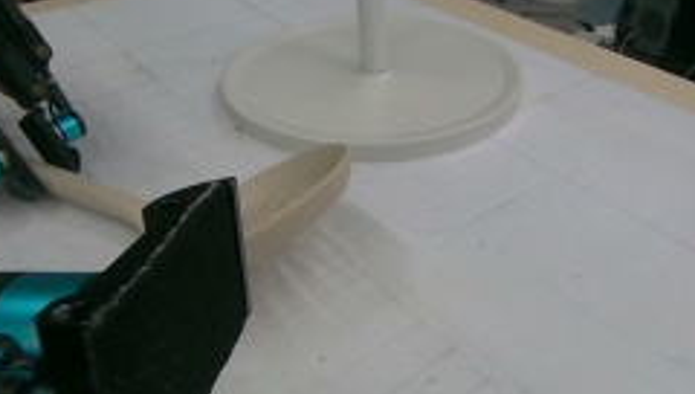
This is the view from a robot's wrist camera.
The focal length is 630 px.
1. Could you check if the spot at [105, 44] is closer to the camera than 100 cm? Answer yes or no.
Yes
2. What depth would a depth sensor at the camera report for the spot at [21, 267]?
30.9 cm
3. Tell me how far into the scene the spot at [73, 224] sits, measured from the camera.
33.4 cm
